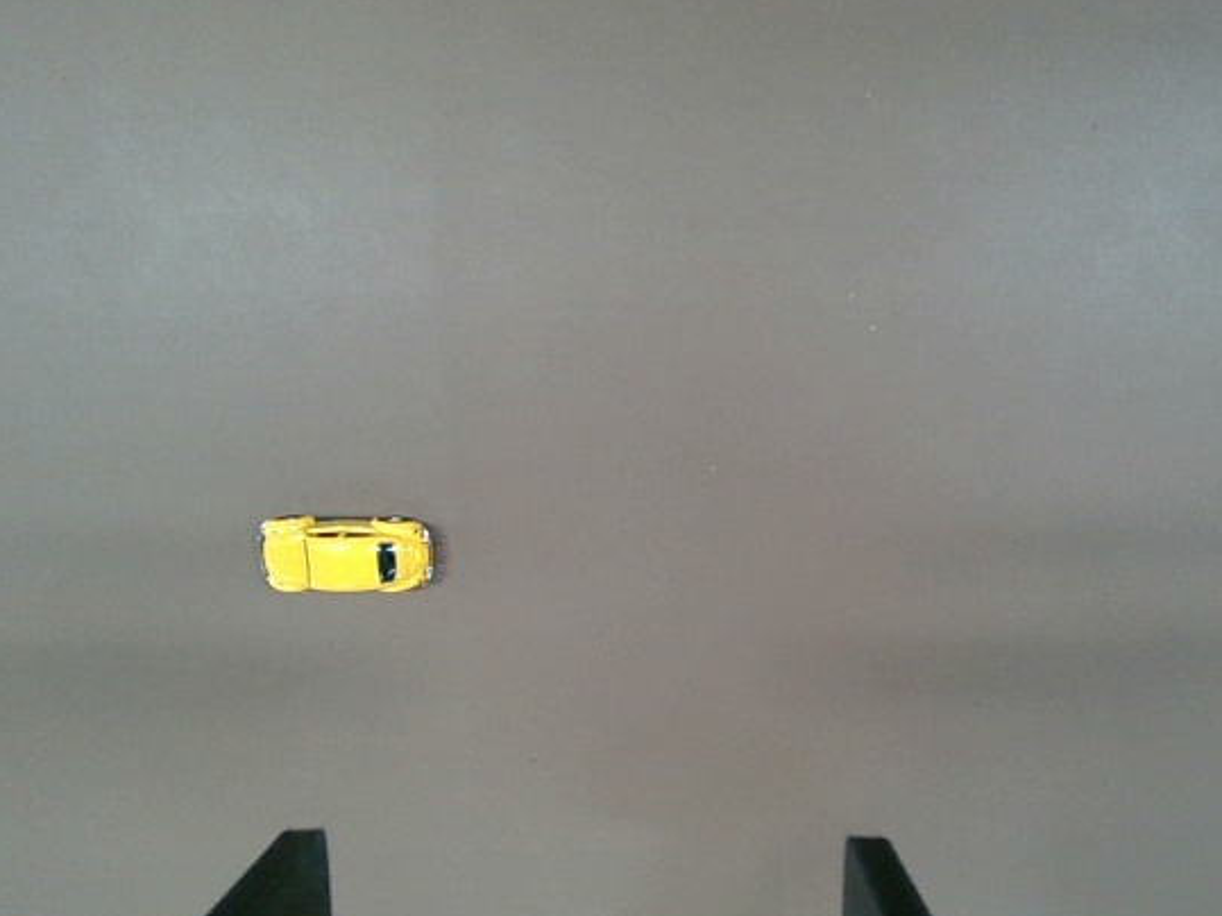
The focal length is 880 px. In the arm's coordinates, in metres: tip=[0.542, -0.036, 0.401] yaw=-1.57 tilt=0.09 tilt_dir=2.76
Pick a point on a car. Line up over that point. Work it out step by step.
Car: at (348, 554)
Where the gripper would land: (650, 503)
Error right in the image: about -0.184 m
Error up in the image: about -0.026 m
Image right, in the arm's axes = (cos(yaw), sin(yaw)) = (cos(-1.57), sin(-1.57)) = (0.001, -1.000)
Image up, in the arm's axes = (-sin(yaw), cos(yaw)) = (1.000, 0.001)
Move = error right * image right + error up * image up = -0.184 * (0.001, -1.000) + (-0.026) * (1.000, 0.001) = (-0.026, 0.184) m
New position = tip + move = (0.542, -0.036) + (-0.026, 0.184) = (0.516, 0.148) m
Length of the move = sqrt((-0.026)^2 + 0.184^2) = 0.186 m
Lined up to begin with (within 0.02 m)? 0.186 >= 0.02, so no
